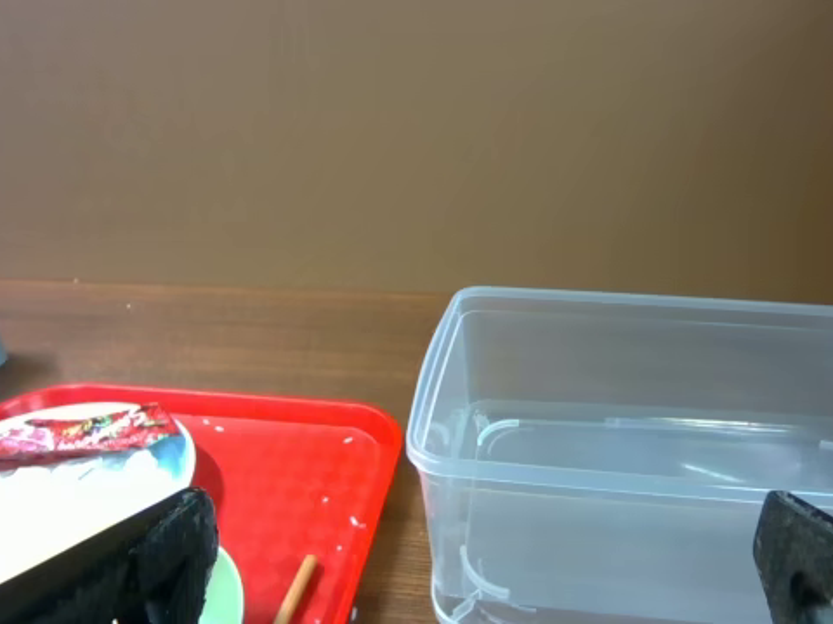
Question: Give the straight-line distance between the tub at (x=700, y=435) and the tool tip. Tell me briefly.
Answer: 35.7 cm.

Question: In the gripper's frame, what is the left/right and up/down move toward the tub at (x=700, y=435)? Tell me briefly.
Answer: Shift 15.5 cm to the right and 18.3 cm down.

